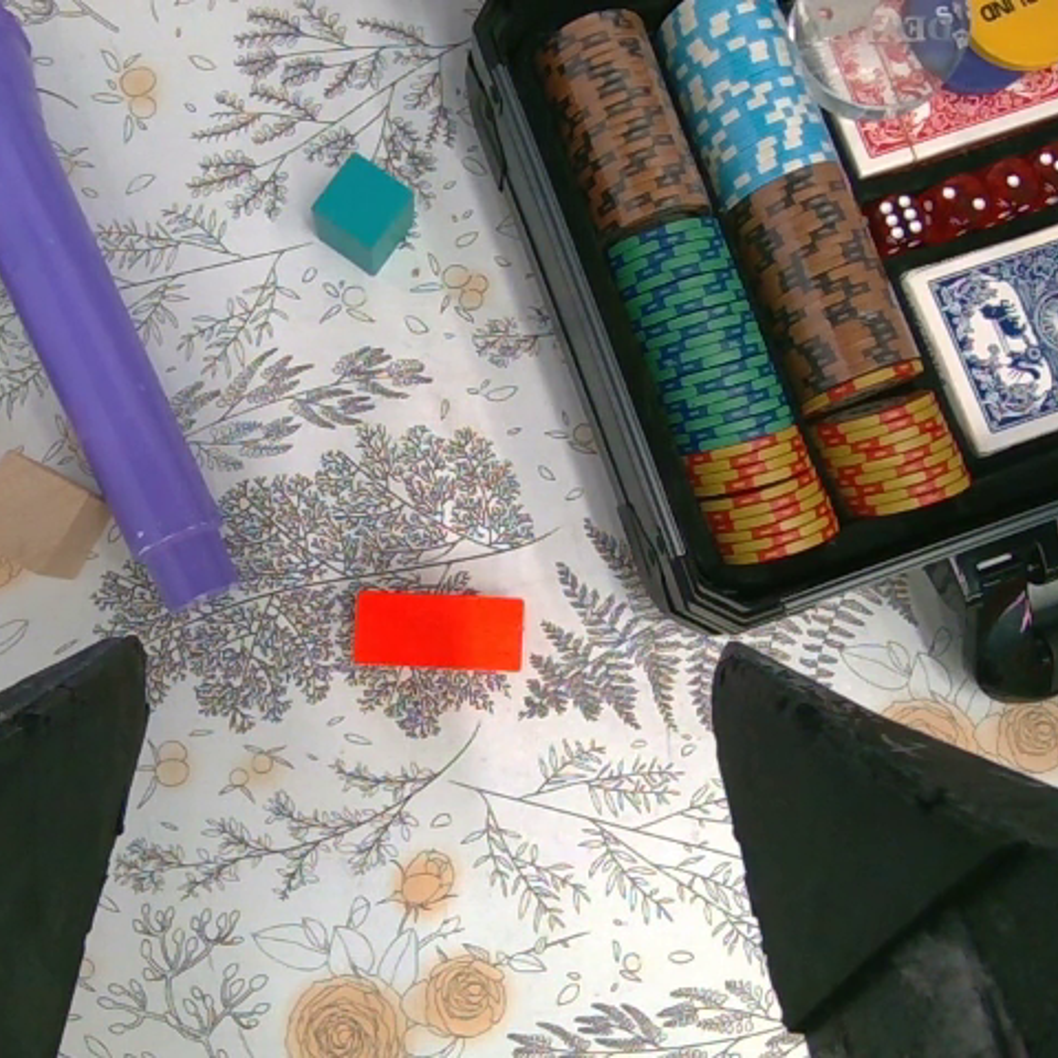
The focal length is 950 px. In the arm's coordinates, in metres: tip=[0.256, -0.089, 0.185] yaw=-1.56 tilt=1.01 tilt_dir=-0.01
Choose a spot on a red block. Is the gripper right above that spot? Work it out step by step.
Red block: at (413, 629)
Where the gripper would land: (414, 662)
Gap right in the image ≈ 0.000 m
Gap up in the image ≈ 0.011 m
Image right, in the arm's axes = (cos(yaw), sin(yaw)) = (cos(-1.56), sin(-1.56)) = (0.011, -1.000)
Image up, in the arm's axes = (-sin(yaw), cos(yaw)) = (1.000, 0.011)
Move = gap right * image right + gap up * image up = 0.000 * (0.011, -1.000) + 0.011 * (1.000, 0.011) = (0.011, 0.000) m
New position = tip + move = (0.256, -0.089) + (0.011, 0.000) = (0.267, -0.089) m
Distance to move = sqrt(0.011^2 + 0.000^2) = 0.011 m
Lined up (within 0.02 m)? 0.011 < 0.02, so yes
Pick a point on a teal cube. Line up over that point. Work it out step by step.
Teal cube: at (362, 208)
Where the gripper would land: (414, 662)
Gap right in the image ≈ -0.017 m
Gap up in the image ≈ 0.148 m
Image right, in the arm's axes = (cos(yaw), sin(yaw)) = (cos(-1.56), sin(-1.56)) = (0.011, -1.000)
Image up, in the arm's axes = (-sin(yaw), cos(yaw)) = (1.000, 0.011)
Move = gap right * image right + gap up * image up = -0.017 * (0.011, -1.000) + 0.148 * (1.000, 0.011) = (0.148, 0.019) m
New position = tip + move = (0.256, -0.089) + (0.148, 0.019) = (0.404, -0.070) m
Distance to move = sqrt(0.148^2 + 0.019^2) = 0.149 m
Lined up before moving (within 0.02 m)? 0.149 >= 0.02, so no
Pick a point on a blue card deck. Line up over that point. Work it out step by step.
Blue card deck: at (1056, 314)
Where the gripper would land: (414, 662)
Gap right in the image ≈ 0.213 m
Gap up in the image ≈ 0.114 m
Image right, in the arm's axes = (cos(yaw), sin(yaw)) = (cos(-1.56), sin(-1.56)) = (0.011, -1.000)
Image up, in the arm's axes = (-sin(yaw), cos(yaw)) = (1.000, 0.011)
Move = gap right * image right + gap up * image up = 0.213 * (0.011, -1.000) + 0.114 * (1.000, 0.011) = (0.116, -0.212) m
New position = tip + move = (0.256, -0.089) + (0.116, -0.212) = (0.372, -0.301) m
Distance to move = sqrt(0.116^2 + (-0.212)^2) = 0.242 m
Lined up before moving (within 0.02 m)? 0.242 >= 0.02, so no
